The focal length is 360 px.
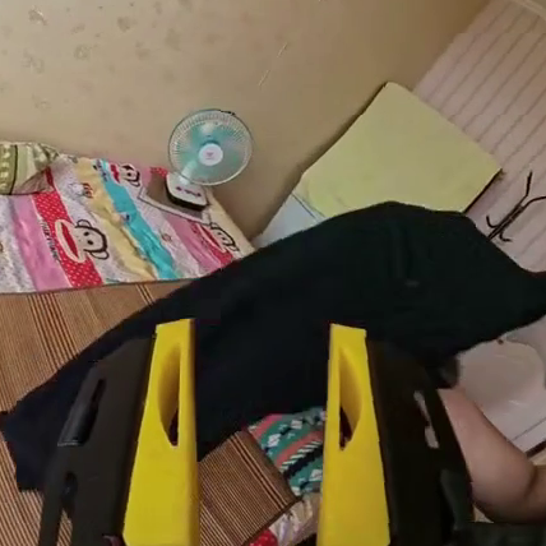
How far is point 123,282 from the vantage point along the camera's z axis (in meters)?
1.429

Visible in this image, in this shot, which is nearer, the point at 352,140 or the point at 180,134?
the point at 180,134

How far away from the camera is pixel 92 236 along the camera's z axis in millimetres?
1521

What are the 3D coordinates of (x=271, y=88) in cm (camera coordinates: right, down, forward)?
(-1.1, -130.5, 239.4)

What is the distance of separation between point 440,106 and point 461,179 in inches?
36.20

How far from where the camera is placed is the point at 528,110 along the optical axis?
8.984ft

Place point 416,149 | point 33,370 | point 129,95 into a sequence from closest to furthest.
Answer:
1. point 33,370
2. point 129,95
3. point 416,149

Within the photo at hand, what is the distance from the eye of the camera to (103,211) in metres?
1.697

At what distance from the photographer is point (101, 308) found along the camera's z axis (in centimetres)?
124.5

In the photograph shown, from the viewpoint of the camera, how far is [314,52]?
2364 mm

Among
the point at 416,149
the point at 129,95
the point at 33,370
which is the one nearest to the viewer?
the point at 33,370

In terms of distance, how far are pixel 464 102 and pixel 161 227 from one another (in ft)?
10.019

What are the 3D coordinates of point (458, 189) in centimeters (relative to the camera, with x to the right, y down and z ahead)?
(154.6, -74.2, 278.3)

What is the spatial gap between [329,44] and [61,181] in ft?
6.687

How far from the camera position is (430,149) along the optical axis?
9.425 ft

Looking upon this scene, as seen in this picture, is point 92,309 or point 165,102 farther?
point 165,102

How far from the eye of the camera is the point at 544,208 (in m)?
2.691

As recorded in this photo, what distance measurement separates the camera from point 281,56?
2.241 m

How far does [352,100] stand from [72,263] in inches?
103.48

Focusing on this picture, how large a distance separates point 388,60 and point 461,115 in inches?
34.97

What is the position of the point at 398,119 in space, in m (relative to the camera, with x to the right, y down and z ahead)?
(1.098, -1.387, 2.970)

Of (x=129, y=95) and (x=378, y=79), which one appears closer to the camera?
(x=129, y=95)

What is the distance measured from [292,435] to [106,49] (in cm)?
201.0
